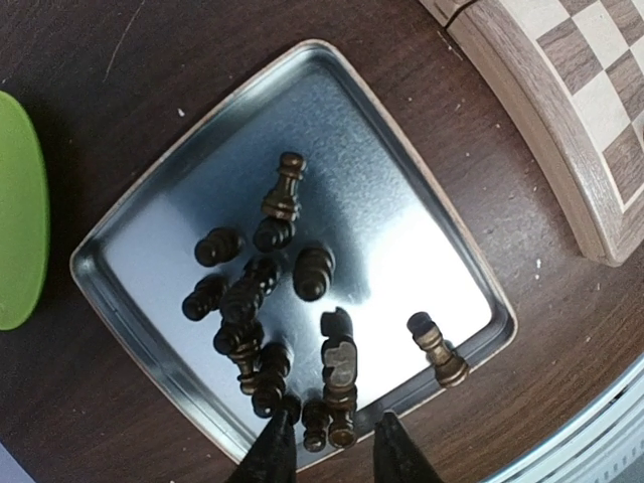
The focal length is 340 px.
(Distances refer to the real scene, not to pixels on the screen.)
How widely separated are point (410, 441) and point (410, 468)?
0.038ft

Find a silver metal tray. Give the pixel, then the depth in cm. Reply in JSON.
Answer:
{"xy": [403, 242], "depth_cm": 15.0}

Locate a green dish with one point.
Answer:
[15, 210]

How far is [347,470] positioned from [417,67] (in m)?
0.224

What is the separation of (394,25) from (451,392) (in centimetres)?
19.0

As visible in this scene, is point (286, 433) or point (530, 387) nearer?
point (286, 433)

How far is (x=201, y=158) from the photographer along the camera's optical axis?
0.143 meters

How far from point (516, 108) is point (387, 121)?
0.061m

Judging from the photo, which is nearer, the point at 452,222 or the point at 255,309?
the point at 255,309

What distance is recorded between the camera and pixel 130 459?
0.594ft

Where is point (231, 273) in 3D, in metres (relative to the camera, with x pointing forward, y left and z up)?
(0.154, 0.046, -0.010)

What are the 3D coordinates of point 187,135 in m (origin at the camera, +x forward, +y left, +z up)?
(0.132, 0.062, 0.050)

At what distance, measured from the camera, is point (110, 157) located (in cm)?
14.4

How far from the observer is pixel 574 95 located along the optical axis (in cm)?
11.3

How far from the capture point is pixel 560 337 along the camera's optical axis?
162 mm

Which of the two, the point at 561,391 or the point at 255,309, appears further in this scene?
the point at 561,391

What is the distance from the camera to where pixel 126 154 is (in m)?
0.144

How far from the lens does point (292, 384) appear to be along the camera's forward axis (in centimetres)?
16.5

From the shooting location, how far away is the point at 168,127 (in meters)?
0.142
